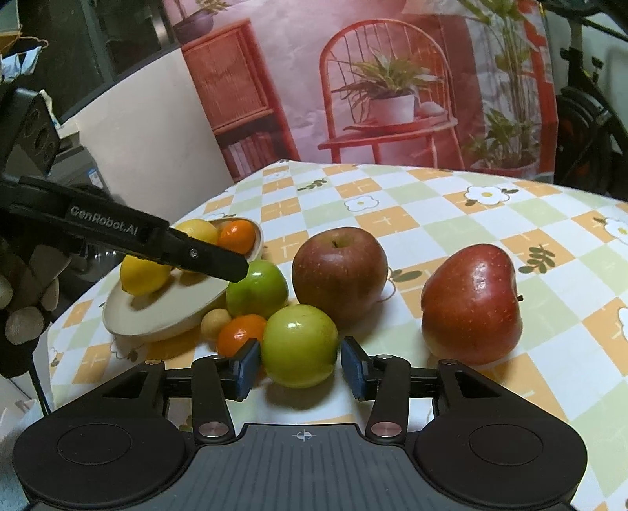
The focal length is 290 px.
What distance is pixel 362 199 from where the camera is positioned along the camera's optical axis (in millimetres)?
351

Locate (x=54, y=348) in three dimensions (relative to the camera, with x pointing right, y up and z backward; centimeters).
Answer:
(-34.4, -10.2, -29.2)

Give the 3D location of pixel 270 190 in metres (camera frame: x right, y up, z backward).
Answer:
(-0.050, 0.141, -0.475)

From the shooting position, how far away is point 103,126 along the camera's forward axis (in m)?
0.938

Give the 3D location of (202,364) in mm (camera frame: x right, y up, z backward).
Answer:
(-32, -30, -90)

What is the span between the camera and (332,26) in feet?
1.908

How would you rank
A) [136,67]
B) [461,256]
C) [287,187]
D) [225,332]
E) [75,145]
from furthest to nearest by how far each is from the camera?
[75,145], [136,67], [287,187], [225,332], [461,256]

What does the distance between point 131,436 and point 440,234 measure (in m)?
0.273

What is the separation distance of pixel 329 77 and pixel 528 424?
2.817ft

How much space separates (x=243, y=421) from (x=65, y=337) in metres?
0.326

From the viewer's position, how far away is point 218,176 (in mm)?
1125

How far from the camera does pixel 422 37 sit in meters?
0.587

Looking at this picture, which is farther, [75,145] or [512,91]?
[75,145]

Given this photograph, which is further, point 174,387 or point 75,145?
point 75,145

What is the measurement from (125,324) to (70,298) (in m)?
0.812

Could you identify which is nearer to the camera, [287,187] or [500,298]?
[500,298]

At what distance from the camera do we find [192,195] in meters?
1.171

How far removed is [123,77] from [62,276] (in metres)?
0.867

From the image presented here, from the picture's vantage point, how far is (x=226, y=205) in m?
0.481

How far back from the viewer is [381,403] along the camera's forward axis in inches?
2.72

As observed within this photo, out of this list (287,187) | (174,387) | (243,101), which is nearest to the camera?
(174,387)

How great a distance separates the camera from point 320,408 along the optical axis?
155mm

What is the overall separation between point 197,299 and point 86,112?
4.192 feet
